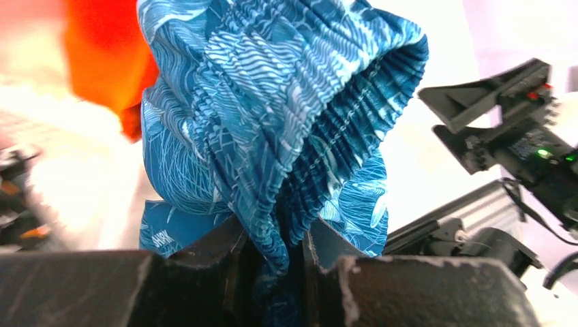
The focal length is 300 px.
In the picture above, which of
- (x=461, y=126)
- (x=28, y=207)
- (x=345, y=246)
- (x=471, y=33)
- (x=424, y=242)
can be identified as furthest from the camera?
(x=471, y=33)

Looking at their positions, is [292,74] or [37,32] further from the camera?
[37,32]

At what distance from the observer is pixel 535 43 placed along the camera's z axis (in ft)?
1.827

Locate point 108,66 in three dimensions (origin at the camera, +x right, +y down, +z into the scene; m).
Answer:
(-0.188, -0.102, 0.297)

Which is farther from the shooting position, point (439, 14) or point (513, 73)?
point (439, 14)

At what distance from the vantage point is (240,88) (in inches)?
3.60

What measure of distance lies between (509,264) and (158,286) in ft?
1.538

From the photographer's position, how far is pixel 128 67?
29.6cm

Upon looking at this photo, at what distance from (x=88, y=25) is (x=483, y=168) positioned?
0.470m

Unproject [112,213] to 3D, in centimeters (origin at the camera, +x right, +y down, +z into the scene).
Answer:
(-19.5, 5.1, 31.8)

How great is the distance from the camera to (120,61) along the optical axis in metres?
0.297

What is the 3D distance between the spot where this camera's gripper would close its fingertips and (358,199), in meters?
0.038

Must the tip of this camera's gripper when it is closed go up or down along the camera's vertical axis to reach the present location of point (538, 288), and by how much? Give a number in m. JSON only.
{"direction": "down", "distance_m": 0.134}

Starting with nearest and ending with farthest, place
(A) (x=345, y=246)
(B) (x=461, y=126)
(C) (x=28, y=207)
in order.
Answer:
(A) (x=345, y=246), (C) (x=28, y=207), (B) (x=461, y=126)

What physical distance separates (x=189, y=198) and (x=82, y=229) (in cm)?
25.7

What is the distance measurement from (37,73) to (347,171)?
34.8cm

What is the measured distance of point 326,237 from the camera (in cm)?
8.8

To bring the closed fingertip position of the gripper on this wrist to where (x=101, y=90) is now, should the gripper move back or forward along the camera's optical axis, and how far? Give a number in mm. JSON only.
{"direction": "forward", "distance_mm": 149}

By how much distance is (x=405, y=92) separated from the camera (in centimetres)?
9.7

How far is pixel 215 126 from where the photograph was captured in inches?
3.73

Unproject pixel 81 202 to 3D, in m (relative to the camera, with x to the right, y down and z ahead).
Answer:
(-0.221, 0.037, 0.306)

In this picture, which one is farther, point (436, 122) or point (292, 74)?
point (436, 122)

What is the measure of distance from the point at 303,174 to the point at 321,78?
0.035 metres

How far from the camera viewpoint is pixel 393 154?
0.497 m

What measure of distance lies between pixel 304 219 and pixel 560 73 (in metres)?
0.686

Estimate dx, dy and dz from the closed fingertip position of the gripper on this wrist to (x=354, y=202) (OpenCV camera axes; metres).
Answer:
(0.036, 0.002, 0.001)

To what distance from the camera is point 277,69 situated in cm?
8.6
